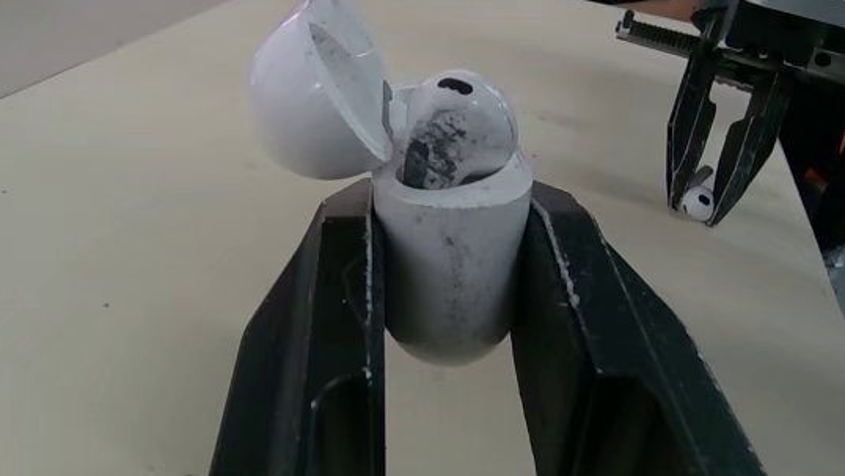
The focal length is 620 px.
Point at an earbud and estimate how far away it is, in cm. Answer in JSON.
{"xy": [462, 124], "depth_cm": 7.6}
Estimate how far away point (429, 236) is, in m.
0.07
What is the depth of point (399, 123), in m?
0.08
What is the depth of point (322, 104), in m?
0.07
